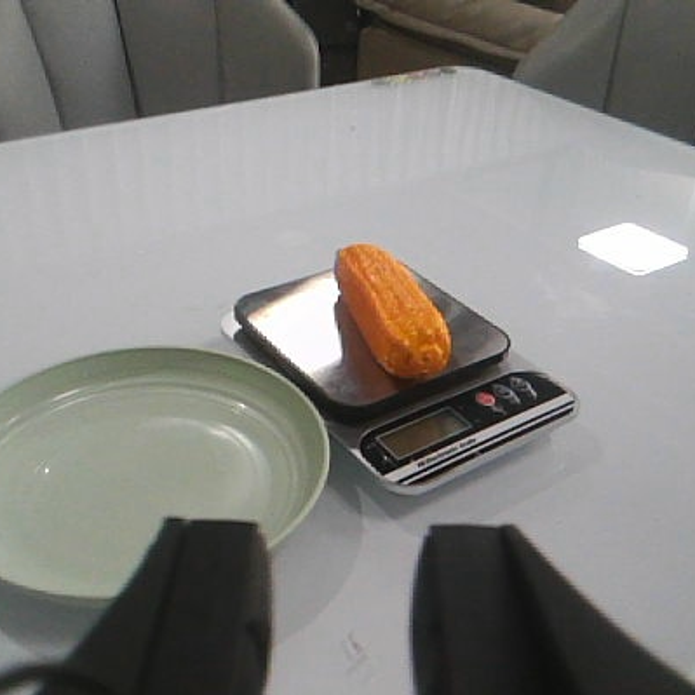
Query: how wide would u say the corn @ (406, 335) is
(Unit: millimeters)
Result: My estimate is 42 mm.
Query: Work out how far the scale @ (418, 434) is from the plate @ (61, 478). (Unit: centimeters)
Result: The distance is about 19.4 cm.
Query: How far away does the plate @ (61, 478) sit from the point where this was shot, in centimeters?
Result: Roughly 45.6 cm from the viewpoint.
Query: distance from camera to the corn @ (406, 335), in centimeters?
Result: Roughly 47.2 cm from the viewpoint.
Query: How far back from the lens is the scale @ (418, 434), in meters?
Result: I'd say 0.475 m.
